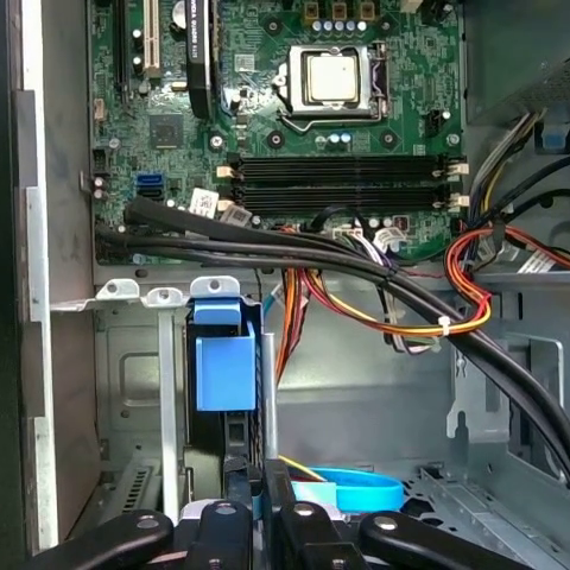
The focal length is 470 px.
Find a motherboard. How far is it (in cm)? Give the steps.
Position in the image: (266, 113)
Opposite edges: (92, 129), (461, 129)
Size in pixels = 461 − 92 = 369 px
True size ≈ 24.4 cm
Distance from the camera = focal length × true size ÷ size in pixels = 470 × 24.4 ÷ 369 = 31.1 cm
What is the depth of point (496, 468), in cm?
28.5
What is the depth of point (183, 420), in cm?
17.0
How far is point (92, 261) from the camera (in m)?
0.304
